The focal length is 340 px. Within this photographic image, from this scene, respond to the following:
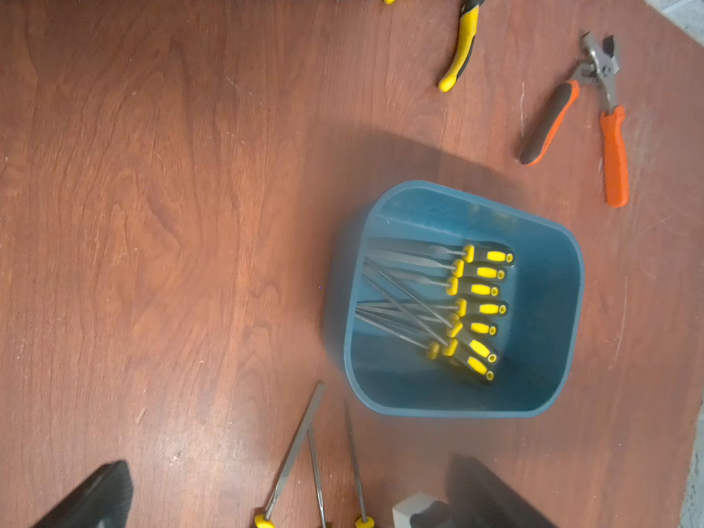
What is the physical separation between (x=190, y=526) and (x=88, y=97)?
314 mm

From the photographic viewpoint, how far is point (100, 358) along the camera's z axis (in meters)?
0.218

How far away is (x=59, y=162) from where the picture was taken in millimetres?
203

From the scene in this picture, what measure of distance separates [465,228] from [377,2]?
0.689 feet

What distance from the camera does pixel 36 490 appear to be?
200 millimetres

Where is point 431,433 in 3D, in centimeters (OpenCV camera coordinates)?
(7.9, 16.6, 37.5)

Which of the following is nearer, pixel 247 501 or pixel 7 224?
pixel 7 224

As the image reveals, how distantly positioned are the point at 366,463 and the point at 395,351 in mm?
106

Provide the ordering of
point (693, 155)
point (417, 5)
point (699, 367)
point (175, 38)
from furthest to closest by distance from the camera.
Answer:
point (699, 367)
point (693, 155)
point (417, 5)
point (175, 38)

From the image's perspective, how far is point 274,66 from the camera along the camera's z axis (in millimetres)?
276

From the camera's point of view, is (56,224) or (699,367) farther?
(699,367)

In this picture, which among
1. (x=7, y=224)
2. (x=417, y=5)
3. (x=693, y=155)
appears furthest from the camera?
(x=693, y=155)

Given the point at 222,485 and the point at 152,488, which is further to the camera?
the point at 222,485

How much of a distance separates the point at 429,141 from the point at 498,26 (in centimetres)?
14.4

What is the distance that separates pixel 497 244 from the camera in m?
0.396

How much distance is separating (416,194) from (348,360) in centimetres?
13.3

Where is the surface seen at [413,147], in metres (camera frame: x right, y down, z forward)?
(0.055, -0.104, 0.349)

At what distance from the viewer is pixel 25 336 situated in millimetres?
195

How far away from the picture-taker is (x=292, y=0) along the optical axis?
282 mm

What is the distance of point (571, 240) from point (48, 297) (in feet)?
1.421

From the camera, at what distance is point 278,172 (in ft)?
0.922

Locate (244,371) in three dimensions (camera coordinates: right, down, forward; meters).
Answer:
(-0.090, 0.084, 0.273)

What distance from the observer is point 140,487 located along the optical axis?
0.770ft
